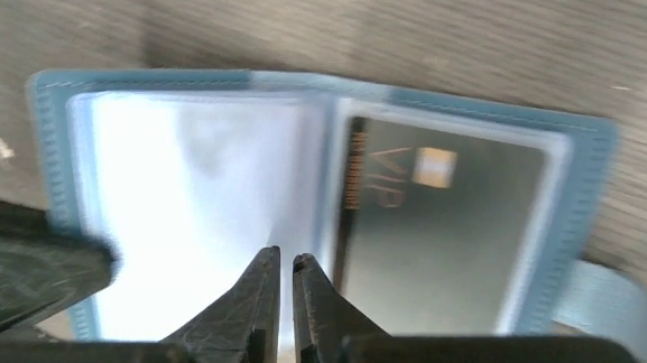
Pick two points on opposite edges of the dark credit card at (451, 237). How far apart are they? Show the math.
Physical size ≈ 5.3 cm
Edges: (340, 218), (521, 250)
Size in the image = √((521 - 340)² + (250 - 218)²) = 184 px
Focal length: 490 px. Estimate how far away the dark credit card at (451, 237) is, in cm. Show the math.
Depth = focal length · physical size / size in the image = 490 · 5.3 / 184 = 14.1 cm
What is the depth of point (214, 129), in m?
0.133
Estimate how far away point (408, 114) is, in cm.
13.5
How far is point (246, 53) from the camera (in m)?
0.150
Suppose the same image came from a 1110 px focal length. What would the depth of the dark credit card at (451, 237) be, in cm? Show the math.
Depth = focal length · physical size / size in the image = 1110 · 5.3 / 184 = 32.0 cm
